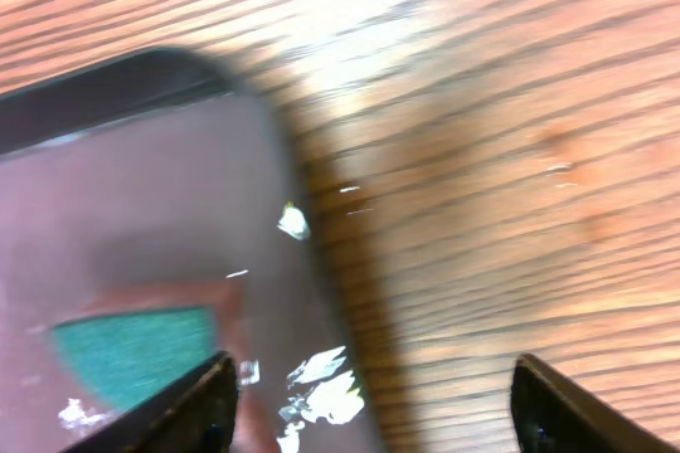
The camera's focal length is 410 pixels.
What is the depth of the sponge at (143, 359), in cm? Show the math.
True size ≈ 4.8 cm
Edges: (67, 371), (217, 349)
Apparent size = √((217 - 67)² + (371 - 349)²) = 152 px
Distance = focal length · true size / apparent size = 410 · 4.8 / 152 = 12.9 cm
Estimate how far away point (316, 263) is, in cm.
15.1
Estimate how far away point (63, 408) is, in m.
0.170
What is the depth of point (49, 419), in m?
0.172
